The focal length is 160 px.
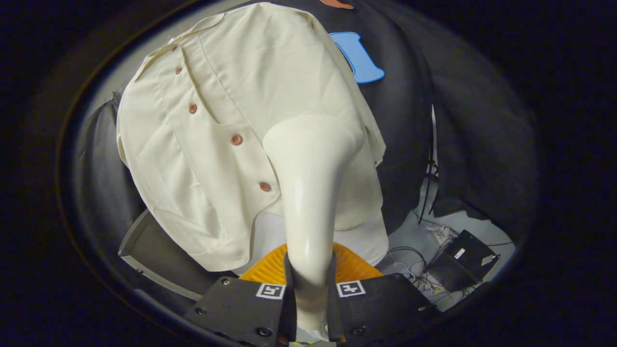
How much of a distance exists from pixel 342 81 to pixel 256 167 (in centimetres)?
16.2

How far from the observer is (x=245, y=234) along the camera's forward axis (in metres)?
0.20

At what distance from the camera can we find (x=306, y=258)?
9.9cm

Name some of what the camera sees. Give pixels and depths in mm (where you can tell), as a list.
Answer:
- cream short-sleeved shirt (212, 135): 155 mm
- garment steamer (309, 193): 109 mm
- orange ribbed basket (270, 267): 94 mm
- black box (465, 258)

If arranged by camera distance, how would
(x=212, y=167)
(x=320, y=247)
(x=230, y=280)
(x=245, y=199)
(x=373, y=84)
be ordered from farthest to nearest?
(x=373, y=84), (x=245, y=199), (x=212, y=167), (x=320, y=247), (x=230, y=280)

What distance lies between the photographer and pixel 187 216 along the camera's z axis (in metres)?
0.19

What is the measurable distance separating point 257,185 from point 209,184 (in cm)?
6.6

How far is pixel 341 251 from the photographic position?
0.12 m

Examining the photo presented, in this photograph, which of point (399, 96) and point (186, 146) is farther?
point (399, 96)

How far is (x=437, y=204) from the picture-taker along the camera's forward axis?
0.85 m

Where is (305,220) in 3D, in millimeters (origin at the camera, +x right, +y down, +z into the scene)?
(-4, 32, 105)

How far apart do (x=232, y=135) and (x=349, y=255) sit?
0.19m

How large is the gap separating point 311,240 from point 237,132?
156mm

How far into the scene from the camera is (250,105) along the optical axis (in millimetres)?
151

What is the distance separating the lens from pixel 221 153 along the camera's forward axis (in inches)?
6.63

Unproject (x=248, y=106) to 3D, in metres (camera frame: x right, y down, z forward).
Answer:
(-0.073, -0.096, 0.151)

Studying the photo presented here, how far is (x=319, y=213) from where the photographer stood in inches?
4.21

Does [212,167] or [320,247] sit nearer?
[320,247]
